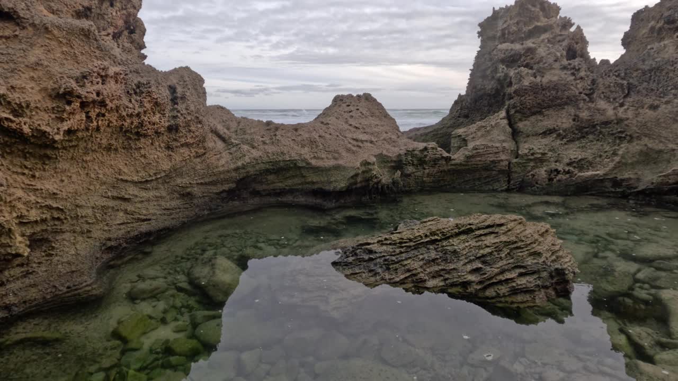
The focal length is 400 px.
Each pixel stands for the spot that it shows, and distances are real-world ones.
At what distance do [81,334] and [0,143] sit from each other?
1.97 meters

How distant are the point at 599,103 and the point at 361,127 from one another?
16.3 ft

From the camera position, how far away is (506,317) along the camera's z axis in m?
4.09

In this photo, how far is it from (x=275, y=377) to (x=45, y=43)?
418 cm

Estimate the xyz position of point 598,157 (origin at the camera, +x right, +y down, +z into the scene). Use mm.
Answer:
(5291, -674, 8211)

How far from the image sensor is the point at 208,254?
5512mm

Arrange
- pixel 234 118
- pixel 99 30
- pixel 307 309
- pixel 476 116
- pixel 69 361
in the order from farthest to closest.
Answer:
pixel 476 116, pixel 234 118, pixel 99 30, pixel 307 309, pixel 69 361

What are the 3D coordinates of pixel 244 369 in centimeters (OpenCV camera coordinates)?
(-80, 151, 341)

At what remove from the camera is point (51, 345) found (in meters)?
3.59

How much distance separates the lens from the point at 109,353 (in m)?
3.53

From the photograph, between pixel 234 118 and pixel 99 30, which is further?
pixel 234 118

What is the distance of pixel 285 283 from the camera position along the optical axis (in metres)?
4.82

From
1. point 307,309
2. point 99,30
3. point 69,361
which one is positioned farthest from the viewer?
point 99,30

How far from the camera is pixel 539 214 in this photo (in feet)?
23.6

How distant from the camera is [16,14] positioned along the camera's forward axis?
13.9 feet

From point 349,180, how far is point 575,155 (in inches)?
190

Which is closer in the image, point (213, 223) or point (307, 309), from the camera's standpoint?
point (307, 309)

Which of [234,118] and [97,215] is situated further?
[234,118]

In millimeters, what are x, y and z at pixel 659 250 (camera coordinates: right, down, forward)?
(4341, 814, 5457)

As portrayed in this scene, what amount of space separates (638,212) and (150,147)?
320 inches

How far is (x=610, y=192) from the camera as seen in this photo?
26.5 feet

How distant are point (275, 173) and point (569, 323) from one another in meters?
4.95

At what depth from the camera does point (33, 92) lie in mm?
3992
